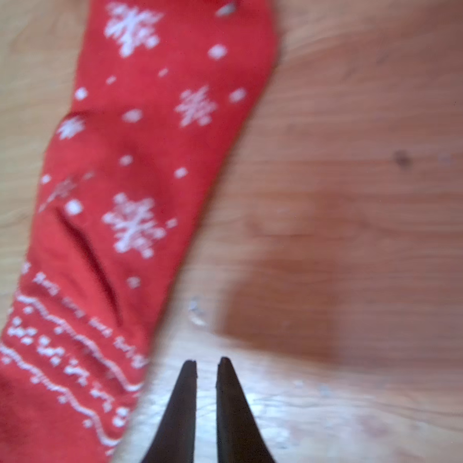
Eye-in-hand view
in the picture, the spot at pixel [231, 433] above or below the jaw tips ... below
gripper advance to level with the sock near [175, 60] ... 0.049 m
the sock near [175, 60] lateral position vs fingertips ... left 0.013 m
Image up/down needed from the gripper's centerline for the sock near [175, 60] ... up
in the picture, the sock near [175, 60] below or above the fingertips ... above
